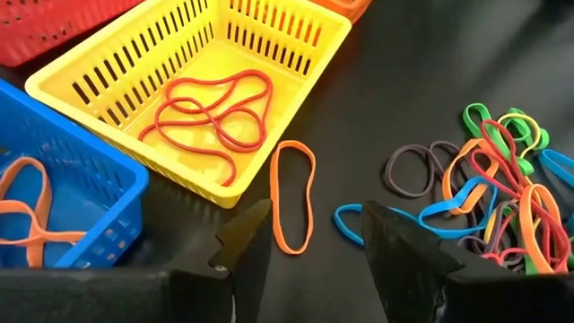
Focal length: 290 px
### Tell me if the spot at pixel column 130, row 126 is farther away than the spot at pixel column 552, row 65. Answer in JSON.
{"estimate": false}

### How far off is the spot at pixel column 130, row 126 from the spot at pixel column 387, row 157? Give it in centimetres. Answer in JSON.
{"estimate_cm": 18.1}

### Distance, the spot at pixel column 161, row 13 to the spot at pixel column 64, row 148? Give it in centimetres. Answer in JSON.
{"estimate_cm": 10.2}

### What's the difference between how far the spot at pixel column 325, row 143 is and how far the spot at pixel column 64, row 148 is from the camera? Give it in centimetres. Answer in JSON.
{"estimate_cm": 7.6}

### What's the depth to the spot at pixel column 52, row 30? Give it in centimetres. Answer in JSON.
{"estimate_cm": 20.1}

